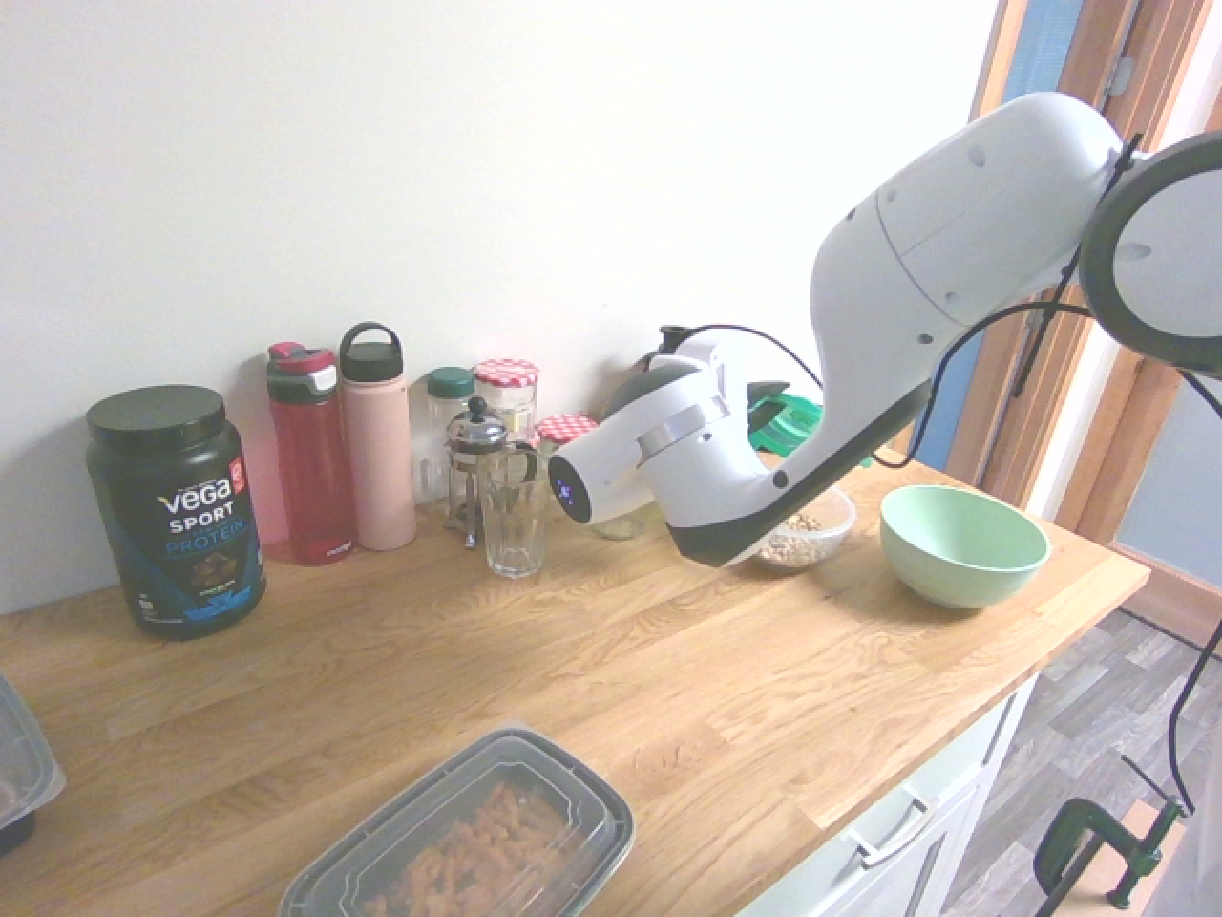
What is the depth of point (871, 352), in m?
0.478
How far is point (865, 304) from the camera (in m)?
0.463
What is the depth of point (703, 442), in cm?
61.6
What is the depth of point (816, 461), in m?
0.546
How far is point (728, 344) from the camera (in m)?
0.774
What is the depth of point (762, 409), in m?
0.871
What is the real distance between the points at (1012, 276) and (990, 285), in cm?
1.2
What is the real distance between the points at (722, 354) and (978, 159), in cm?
38.3
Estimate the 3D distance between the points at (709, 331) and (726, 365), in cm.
4.0
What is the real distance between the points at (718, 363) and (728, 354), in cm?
1.5
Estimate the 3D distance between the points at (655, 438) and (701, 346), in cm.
17.4
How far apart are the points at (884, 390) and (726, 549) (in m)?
0.191
